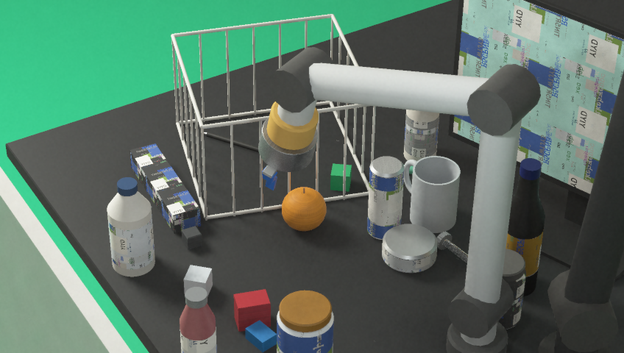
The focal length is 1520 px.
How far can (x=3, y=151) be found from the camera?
3890 mm

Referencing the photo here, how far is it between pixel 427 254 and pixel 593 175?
0.931 feet

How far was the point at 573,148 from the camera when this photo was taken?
2329mm

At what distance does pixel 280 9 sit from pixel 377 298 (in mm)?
2262

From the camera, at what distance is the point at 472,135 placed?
96.62 inches

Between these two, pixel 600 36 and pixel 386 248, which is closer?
pixel 600 36

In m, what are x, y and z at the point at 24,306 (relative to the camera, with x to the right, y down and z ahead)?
(-0.343, 0.155, 1.808)

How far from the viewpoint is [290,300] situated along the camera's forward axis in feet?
6.832

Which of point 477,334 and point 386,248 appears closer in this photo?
point 477,334

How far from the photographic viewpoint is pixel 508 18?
2.284 meters

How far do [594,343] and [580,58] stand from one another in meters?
0.431

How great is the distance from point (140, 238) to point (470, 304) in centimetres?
51.7

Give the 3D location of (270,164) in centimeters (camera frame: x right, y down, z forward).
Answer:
(-6.0, -1.8, 219.6)

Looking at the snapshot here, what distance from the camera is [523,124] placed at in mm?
2371

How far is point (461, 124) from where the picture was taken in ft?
8.063

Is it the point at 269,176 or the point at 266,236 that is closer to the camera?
the point at 269,176

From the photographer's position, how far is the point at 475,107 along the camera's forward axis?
1.912m
